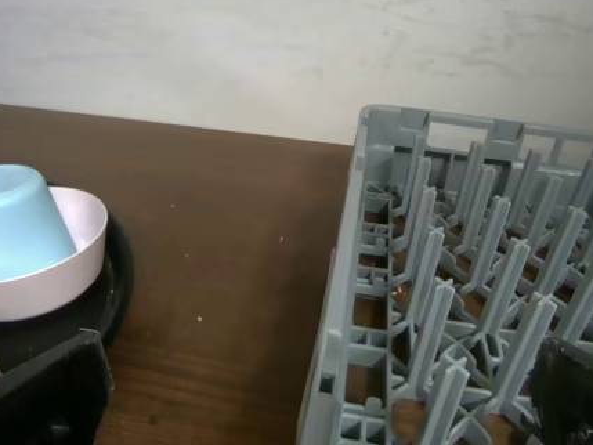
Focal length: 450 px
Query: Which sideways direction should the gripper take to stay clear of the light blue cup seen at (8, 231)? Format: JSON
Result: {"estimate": "right"}
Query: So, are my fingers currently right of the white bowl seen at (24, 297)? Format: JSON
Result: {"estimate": true}
